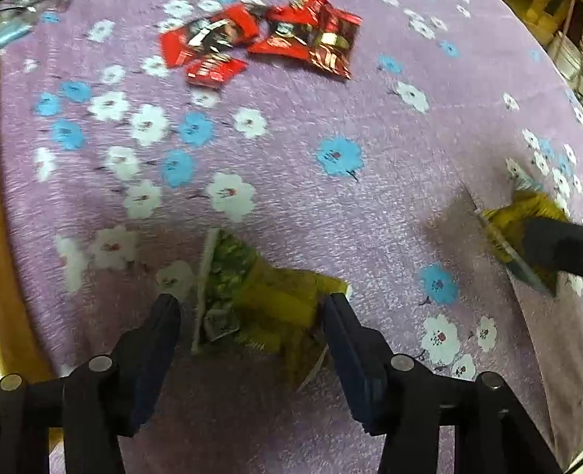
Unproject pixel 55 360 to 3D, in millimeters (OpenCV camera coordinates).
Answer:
(-105, 60, 112)

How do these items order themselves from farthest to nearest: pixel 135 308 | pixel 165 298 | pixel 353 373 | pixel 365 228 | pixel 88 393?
pixel 365 228 > pixel 135 308 > pixel 165 298 > pixel 353 373 > pixel 88 393

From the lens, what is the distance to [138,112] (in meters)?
0.158

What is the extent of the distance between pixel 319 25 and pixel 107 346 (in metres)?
0.234

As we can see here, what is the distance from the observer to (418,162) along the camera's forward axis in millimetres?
182

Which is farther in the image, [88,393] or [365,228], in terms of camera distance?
[365,228]

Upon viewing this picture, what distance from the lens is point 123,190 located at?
0.468 feet

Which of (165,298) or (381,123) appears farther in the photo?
(381,123)

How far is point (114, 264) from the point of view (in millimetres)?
125

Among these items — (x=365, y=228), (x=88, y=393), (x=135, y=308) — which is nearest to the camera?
(x=88, y=393)

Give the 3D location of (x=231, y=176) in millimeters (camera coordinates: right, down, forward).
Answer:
(-30, -30, 158)

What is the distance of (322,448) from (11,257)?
0.180 meters

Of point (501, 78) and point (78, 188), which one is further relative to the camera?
point (501, 78)

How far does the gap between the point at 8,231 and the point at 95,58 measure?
129 millimetres

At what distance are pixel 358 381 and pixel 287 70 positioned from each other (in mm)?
181

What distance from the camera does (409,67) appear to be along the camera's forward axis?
212 millimetres

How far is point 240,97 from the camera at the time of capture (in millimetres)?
175

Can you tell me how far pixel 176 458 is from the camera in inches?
4.33

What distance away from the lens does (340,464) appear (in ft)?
0.396

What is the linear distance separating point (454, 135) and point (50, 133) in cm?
24.8

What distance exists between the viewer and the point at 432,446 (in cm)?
5.2

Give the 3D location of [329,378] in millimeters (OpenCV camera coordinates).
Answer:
(18, 63, 133)

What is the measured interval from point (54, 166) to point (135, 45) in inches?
4.35
